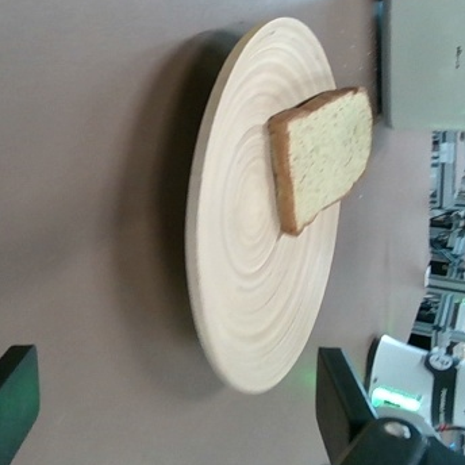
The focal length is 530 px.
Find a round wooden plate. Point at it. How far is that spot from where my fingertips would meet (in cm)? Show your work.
Where the fingertips would meet: pixel (176, 382), depth ≈ 16.4 cm
Round wooden plate: pixel (257, 279), depth ≈ 46.0 cm
Forward = object depth - fingertip depth = 46.0 - 16.4 = 29.6 cm
Right of the fingertips ≈ 5.2 cm
Down from the fingertips ≈ 2.1 cm
Total distance = sqrt(forward^2 + right^2 + down^2) = sqrt(29.6^2 + 5.2^2 + 2.1^2) = 30.1 cm
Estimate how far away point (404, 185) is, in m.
1.14
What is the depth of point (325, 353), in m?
0.14
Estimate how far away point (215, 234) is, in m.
0.38
